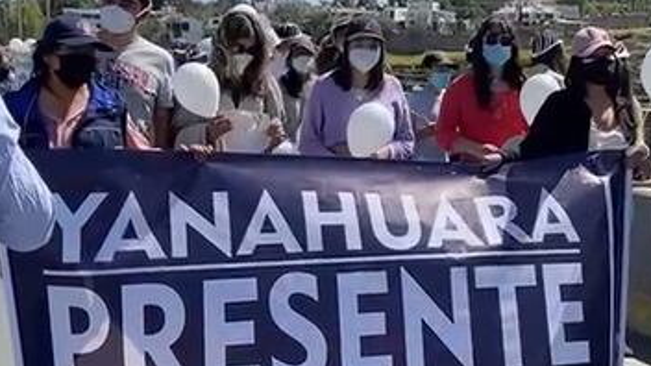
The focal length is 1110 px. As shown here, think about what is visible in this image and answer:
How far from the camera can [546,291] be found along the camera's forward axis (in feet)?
15.9

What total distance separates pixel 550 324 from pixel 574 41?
1.41 meters

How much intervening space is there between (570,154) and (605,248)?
457mm

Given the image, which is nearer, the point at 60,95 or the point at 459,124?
the point at 60,95

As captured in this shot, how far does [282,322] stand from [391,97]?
5.53 ft

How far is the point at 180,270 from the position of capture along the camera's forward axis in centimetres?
447

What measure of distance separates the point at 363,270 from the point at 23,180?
2.55 meters

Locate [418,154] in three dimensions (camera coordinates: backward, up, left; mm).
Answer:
(-7882, 205, -667)

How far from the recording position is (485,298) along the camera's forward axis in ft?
15.6

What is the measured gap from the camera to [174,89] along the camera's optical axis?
509 centimetres

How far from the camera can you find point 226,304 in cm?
448

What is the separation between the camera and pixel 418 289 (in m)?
4.70

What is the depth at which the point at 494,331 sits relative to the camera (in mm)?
4755

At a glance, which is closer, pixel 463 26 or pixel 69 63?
pixel 69 63

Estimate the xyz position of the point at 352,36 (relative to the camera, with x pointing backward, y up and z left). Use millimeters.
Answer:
(-5705, 759, -139)

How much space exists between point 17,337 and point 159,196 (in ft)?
2.55

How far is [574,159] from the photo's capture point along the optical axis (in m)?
5.00

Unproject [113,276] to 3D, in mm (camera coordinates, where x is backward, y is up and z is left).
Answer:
(-4402, -370, 839)

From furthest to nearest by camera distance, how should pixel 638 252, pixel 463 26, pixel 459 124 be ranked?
pixel 463 26 → pixel 638 252 → pixel 459 124

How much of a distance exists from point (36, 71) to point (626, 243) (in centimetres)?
271

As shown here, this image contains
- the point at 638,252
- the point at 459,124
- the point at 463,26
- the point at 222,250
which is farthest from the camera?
the point at 463,26

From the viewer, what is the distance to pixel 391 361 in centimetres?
462

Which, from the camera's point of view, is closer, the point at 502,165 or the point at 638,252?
the point at 502,165
